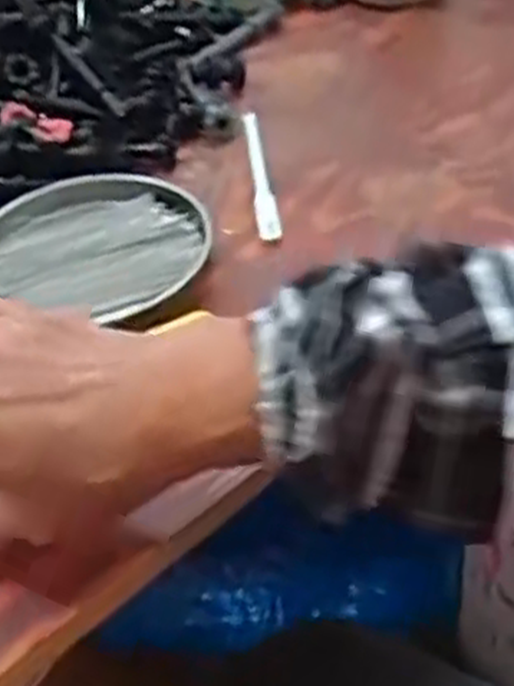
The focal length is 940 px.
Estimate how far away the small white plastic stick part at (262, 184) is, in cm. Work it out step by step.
Endpoints: (246, 111), (272, 242)
Physical span ≈ 8.2 cm
Apparent span = √((272 − 246)² + (242 − 111)²) = 134 px
Distance = focal length × physical span ÷ apparent span = 940 × 8.2 ÷ 134 = 57.5 cm
